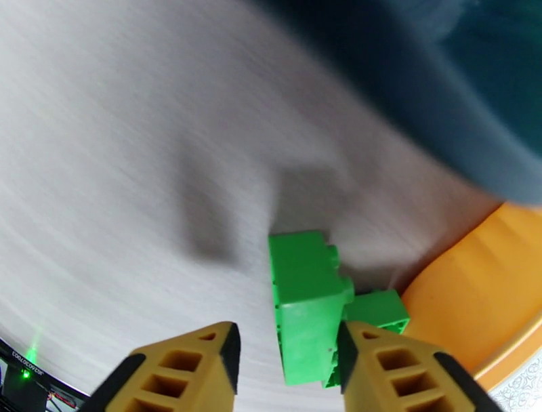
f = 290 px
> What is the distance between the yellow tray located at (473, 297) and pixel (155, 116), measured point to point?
12.9 centimetres.
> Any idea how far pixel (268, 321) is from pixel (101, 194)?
9.2 centimetres.
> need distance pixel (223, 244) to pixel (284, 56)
6.6 centimetres.
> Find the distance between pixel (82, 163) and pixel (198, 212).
4.5 centimetres.
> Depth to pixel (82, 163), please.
7.7 centimetres.
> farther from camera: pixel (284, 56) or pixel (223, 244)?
Pixel (223, 244).
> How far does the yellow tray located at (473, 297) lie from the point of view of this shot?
8.7 centimetres.
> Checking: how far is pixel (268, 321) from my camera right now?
12.6 centimetres.
